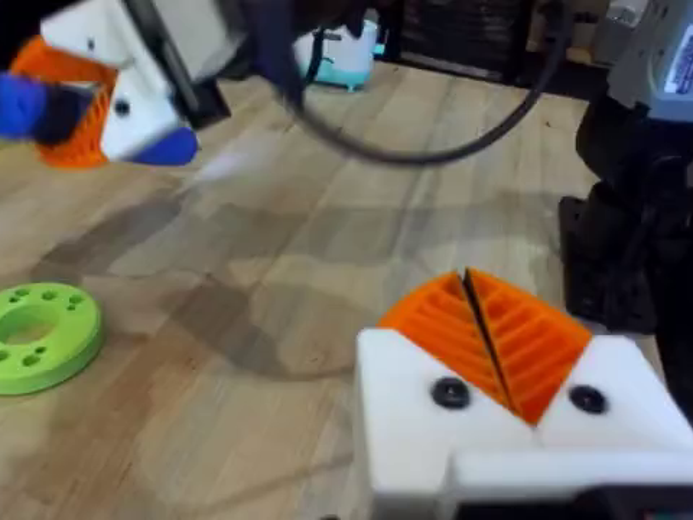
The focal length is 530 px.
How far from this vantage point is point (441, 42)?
1.751 meters

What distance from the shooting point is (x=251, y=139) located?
0.639 m

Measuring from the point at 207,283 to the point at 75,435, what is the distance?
0.151 metres

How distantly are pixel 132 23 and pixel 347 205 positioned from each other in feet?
0.923

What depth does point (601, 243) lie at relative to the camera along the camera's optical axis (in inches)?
18.68

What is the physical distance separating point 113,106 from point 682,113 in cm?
40.0

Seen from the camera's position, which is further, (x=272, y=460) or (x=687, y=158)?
(x=687, y=158)

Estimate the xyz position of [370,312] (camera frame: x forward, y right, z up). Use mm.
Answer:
(412, 19, -41)

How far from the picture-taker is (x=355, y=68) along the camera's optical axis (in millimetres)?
785

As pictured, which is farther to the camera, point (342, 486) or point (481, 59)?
point (481, 59)

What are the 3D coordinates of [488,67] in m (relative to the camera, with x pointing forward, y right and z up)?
(1.732, 0.464, 0.629)

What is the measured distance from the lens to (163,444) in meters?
0.302

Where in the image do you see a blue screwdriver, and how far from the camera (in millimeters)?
(16, 106), 303 millimeters

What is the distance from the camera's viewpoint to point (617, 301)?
17.38 inches

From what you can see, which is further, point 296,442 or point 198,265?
point 198,265

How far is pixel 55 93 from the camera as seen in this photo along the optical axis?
32.6 centimetres

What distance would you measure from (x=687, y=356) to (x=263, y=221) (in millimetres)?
1432

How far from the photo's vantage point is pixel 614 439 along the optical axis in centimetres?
10.5
